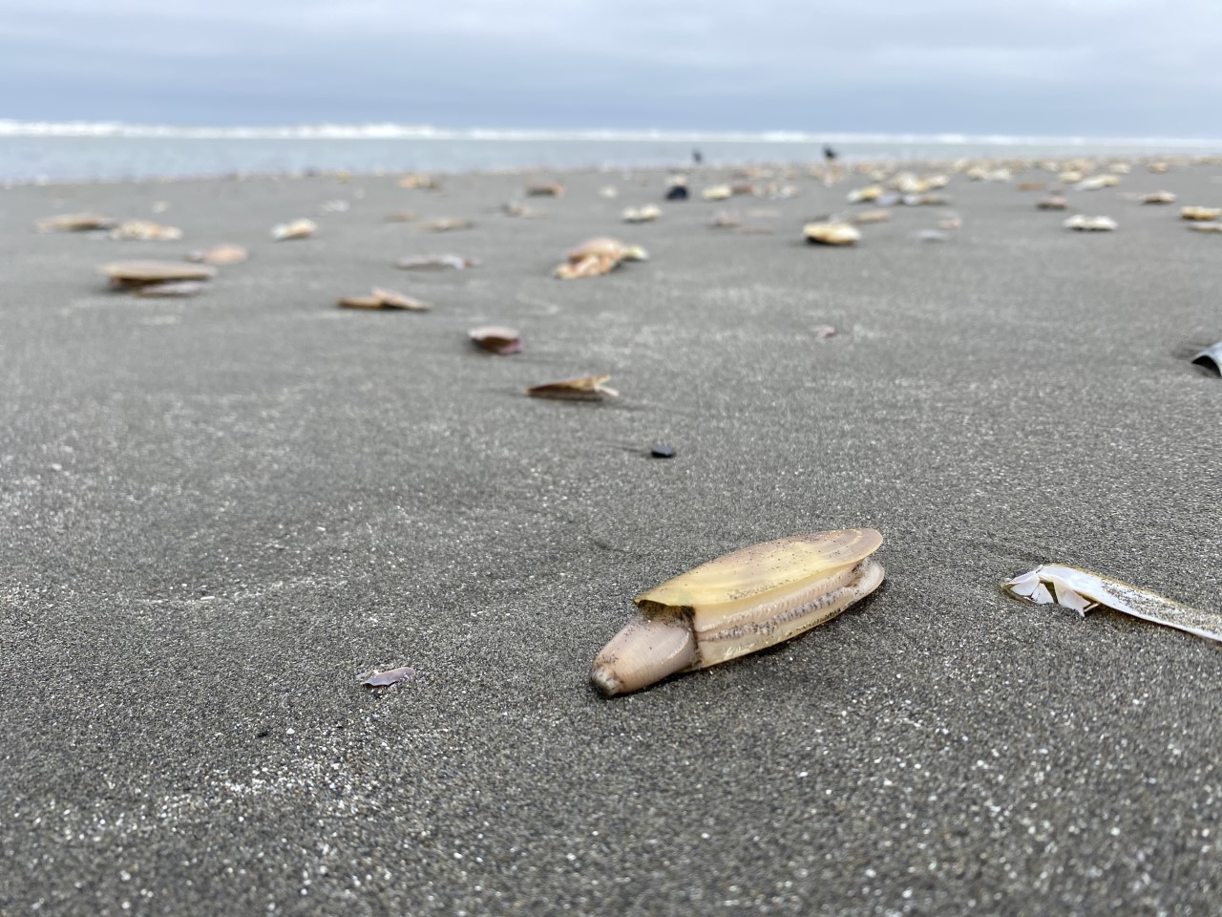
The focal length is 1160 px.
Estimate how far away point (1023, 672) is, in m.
0.42
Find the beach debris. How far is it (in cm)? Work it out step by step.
Pixel: (740, 607)
Edges: (590, 671), (881, 543)
Span in the image = sqrt((881 - 590)**2 + (671 - 543)**2) = 318 px
True span ~ 12.5 cm
Distance = focal length * true span / span in the image = 1160 * 12.5 / 318 = 45.6 cm
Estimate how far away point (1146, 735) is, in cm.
38.4
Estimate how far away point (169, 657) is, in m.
0.48
